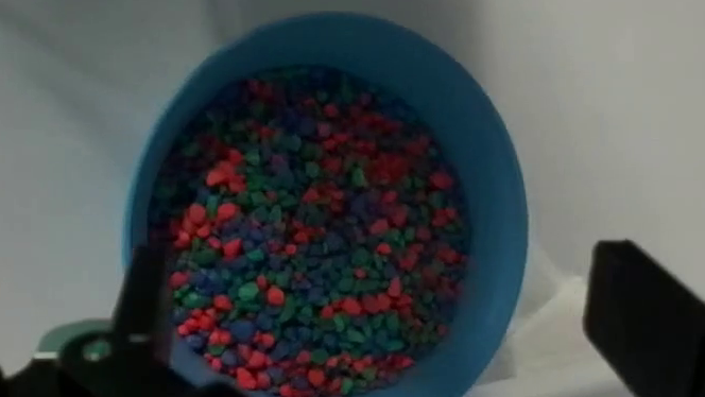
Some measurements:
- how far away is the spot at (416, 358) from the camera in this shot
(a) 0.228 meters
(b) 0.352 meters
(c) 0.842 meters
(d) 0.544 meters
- b
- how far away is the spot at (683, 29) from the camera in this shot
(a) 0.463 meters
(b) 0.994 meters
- a
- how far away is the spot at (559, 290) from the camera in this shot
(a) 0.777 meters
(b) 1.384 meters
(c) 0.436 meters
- c
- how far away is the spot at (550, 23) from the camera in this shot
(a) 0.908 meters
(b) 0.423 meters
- b
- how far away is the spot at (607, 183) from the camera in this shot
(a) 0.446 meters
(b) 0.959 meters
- a
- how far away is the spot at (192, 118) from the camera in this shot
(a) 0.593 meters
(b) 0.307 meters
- b
